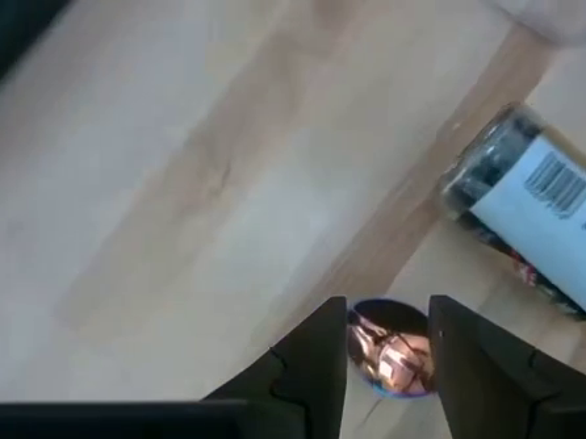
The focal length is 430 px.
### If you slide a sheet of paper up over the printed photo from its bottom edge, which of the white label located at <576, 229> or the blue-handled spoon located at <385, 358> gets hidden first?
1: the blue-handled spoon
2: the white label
1

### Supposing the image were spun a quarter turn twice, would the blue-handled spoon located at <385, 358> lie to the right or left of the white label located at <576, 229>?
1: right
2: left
1

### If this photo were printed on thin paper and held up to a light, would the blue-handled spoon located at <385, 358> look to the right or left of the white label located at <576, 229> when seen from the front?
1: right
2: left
2

